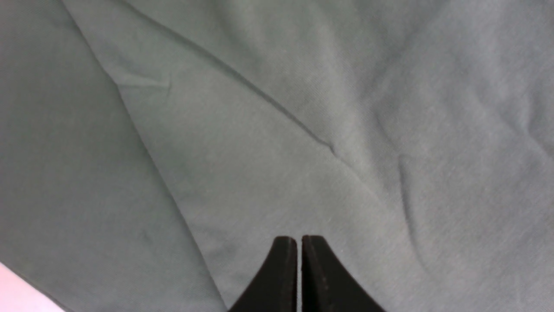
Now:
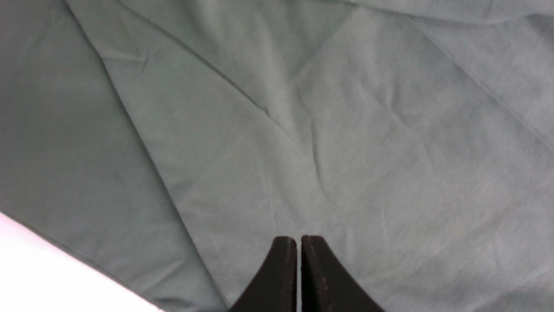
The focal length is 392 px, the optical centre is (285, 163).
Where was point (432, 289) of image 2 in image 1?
out of view
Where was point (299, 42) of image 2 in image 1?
[376, 41]
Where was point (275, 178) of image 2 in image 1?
[348, 242]
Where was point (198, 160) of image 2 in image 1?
[241, 216]
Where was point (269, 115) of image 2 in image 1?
[335, 152]
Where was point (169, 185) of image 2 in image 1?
[207, 250]
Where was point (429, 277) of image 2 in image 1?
out of view
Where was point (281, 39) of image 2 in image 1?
[349, 39]
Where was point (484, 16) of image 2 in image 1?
out of view
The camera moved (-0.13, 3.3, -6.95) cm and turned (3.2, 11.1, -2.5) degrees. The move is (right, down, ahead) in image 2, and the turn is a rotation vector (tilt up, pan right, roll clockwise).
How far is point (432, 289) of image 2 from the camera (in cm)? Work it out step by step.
Same point in image 1: out of view, so can't triangulate
Depth ≈ 21.2 cm
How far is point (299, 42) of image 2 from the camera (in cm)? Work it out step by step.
Same point in image 1: (376, 41)
Lens distortion: small
Corrected for the turn = (376, 41) rotated by (-3.2, -11.1, 2.5) degrees = (302, 70)
Shift in y = 70 − 42 = 28 px
Pixels from centre = 70 − 163 = -93 px
Depth = (focal length × move down − pixels from centre × move ahead) ÷ shift = (392 × 3.3 − (-93) × (-6.95)) ÷ 28 = (1293.6 − 646.35) ÷ 28 = 647.25 ÷ 28 = 23.1 cm
